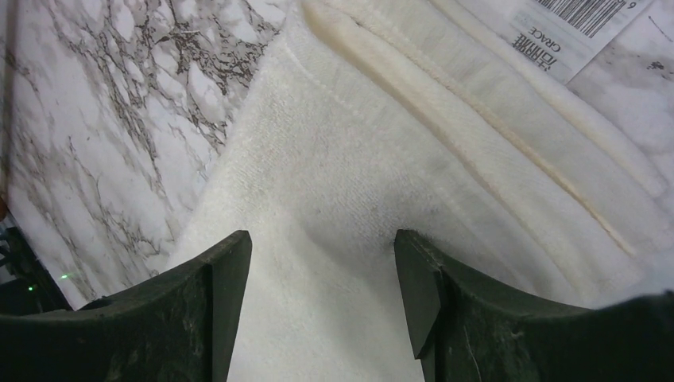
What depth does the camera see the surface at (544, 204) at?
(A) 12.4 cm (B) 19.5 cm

(A)

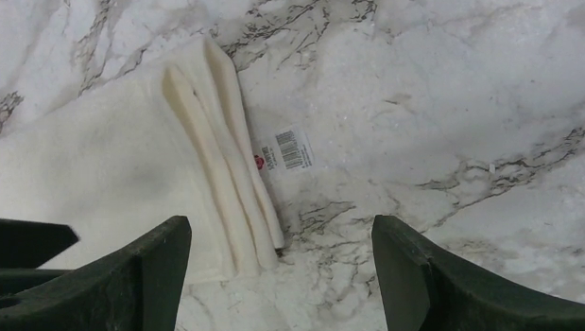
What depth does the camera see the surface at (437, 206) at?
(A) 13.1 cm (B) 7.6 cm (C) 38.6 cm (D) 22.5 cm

(D)

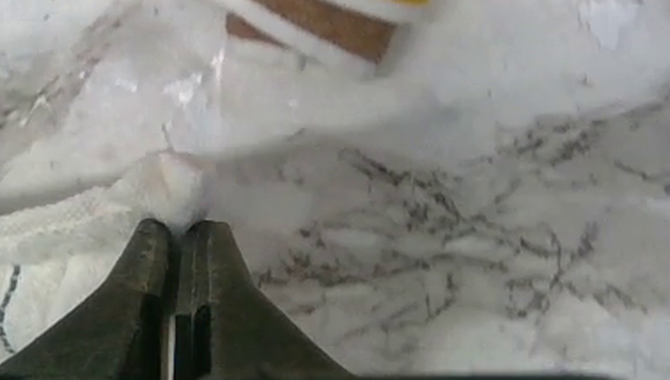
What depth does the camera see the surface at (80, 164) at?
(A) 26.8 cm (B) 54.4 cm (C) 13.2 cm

(A)

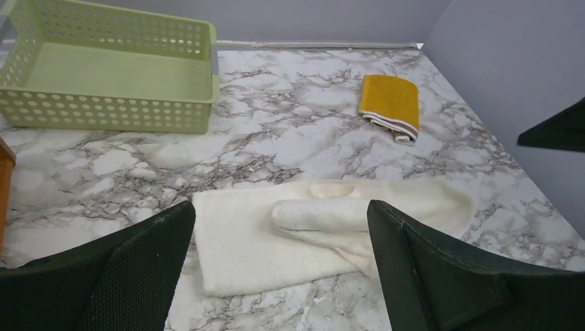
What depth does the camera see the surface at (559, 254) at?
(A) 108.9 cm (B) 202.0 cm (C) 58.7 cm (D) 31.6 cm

(C)

